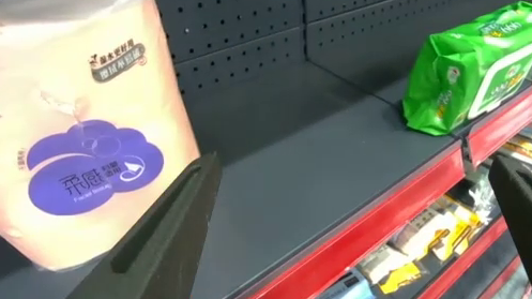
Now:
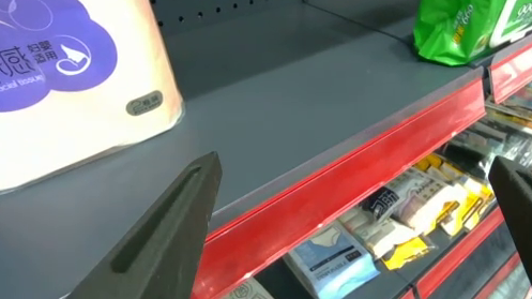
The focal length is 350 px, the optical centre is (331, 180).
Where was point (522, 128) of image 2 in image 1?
[512, 153]
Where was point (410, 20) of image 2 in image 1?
[401, 85]
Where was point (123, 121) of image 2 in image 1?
hidden
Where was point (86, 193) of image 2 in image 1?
hidden
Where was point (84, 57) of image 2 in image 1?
[139, 167]
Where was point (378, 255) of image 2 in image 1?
[374, 281]
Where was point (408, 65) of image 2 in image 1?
[398, 135]
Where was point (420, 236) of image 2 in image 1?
[413, 261]
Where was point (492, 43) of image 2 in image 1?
[470, 116]
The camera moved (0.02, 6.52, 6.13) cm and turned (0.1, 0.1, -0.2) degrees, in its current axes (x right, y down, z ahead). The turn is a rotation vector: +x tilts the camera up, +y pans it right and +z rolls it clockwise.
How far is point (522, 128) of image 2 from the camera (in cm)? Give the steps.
In image 1: (512, 153)
Lens distortion: small
Corrected for the turn = (512, 153) rotated by (-0.1, -0.1, 0.2) degrees = (511, 154)
Shift in y = 154 - 128 = 26 px
Pixels from centre = 154 - 180 = -26 px
Depth = (focal length * move down - pixels from centre * move ahead) / shift = (350 * 6.52 - (-26) * 6.13) / 26 = (2282 - (-159.38)) / 26 = 2441.38 / 26 = 93.9 cm
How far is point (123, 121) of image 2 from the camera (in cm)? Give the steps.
In image 1: hidden, so can't triangulate
Depth by eye ≈ 25.1 cm
